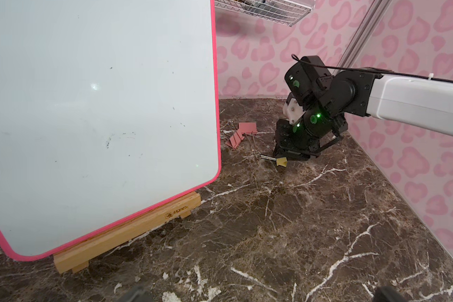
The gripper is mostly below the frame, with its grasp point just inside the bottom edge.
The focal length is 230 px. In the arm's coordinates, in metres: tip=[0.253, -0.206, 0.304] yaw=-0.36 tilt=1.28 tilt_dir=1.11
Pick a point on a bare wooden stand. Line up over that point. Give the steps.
Bare wooden stand: pixel (74, 258)
Going straight down, the gripper lands: below the picture
Error right in the picture: about -0.158 m
Error up in the picture: about 0.093 m
Picture right, in the arm's axes = (cos(yaw), sin(yaw)) = (cos(-0.36), sin(-0.36)) = (0.936, -0.352)
Picture up, in the arm's axes = (-sin(yaw), cos(yaw)) = (0.352, 0.936)
Move = error right * picture right + error up * picture up = -0.158 * (0.936, -0.352) + 0.093 * (0.352, 0.936) = (-0.115, 0.143) m
Goal = tip + move = (0.253, -0.206) + (-0.115, 0.143) = (0.138, -0.063) m
Length of the move = sqrt((-0.115)^2 + 0.143^2) = 0.184 m
Lined up to begin with (within 0.02 m)? 0.184 >= 0.02, so no
